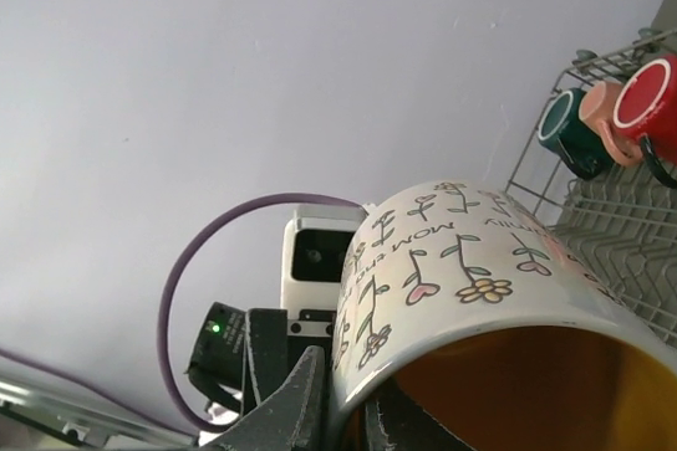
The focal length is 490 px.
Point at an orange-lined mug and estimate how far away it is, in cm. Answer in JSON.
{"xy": [596, 112], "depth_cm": 54.5}
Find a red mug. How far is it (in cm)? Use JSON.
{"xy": [660, 103], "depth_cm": 44.8}
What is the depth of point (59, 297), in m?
0.752
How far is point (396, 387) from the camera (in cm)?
10.9
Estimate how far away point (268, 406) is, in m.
0.096
